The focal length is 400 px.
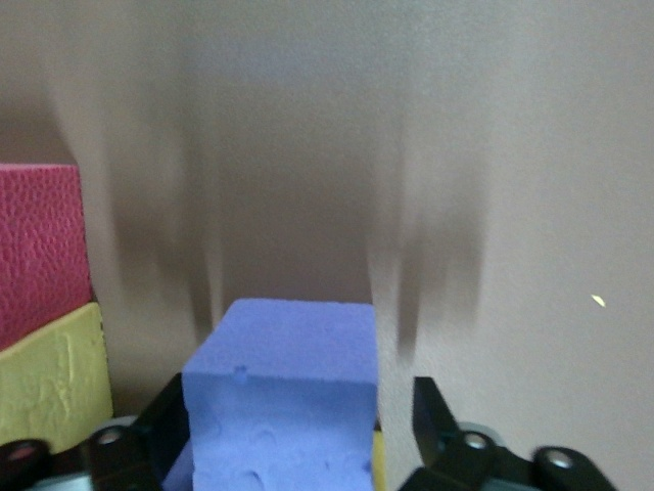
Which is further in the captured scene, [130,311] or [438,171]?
[130,311]

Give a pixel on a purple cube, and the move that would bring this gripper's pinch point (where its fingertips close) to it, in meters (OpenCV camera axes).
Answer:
(287,399), offset (-0.002, -0.020, -0.054)

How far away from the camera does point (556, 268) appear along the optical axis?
0.157m

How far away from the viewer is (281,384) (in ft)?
0.357

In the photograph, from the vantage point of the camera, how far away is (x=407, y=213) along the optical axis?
156 millimetres

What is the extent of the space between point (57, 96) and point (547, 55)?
0.611 feet

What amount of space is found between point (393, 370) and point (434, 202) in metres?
0.075

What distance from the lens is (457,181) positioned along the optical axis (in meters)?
0.152

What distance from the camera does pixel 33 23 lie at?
150 mm

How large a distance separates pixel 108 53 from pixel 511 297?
18.5cm

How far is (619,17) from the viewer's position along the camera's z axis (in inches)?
5.35

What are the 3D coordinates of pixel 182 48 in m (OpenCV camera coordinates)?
(-0.056, -0.076, 0.148)

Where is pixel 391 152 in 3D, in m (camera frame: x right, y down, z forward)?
(0.024, -0.037, 0.151)

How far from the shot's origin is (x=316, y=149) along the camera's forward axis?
0.502 feet

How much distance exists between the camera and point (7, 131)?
16.0 cm

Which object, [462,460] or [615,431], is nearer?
[462,460]

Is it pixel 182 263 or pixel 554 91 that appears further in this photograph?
pixel 182 263

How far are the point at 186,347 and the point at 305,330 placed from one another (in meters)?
0.069
